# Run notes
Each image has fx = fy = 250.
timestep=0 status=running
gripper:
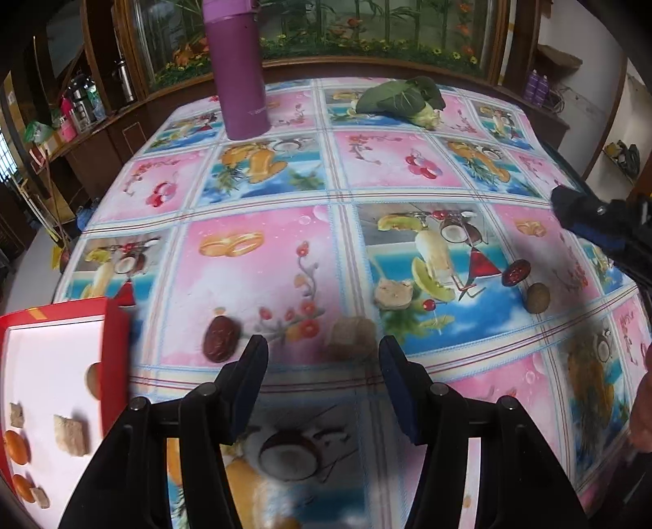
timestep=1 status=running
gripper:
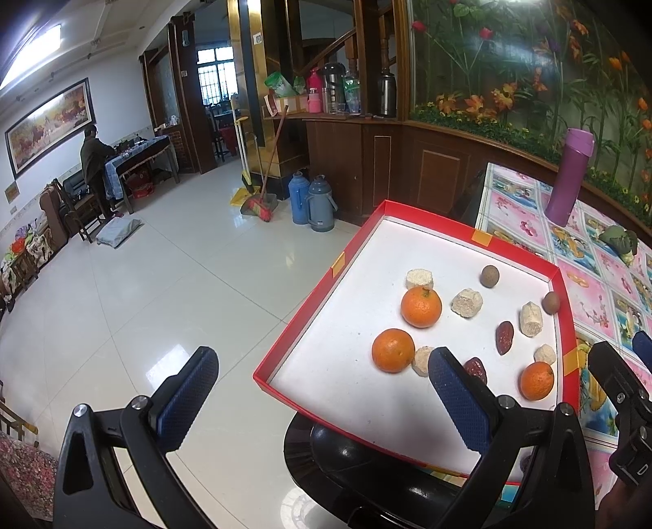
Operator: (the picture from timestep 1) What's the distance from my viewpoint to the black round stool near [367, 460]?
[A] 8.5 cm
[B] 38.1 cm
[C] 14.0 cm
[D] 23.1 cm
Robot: [C]
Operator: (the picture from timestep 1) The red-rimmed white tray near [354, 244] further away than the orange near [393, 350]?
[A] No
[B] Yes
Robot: [B]
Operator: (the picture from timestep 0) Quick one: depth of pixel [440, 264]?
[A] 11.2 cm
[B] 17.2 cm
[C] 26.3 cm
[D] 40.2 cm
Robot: [B]
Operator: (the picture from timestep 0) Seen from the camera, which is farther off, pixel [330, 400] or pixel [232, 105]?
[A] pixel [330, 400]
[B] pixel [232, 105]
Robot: [B]
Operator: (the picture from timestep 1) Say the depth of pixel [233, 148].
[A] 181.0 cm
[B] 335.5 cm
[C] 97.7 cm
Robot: [B]
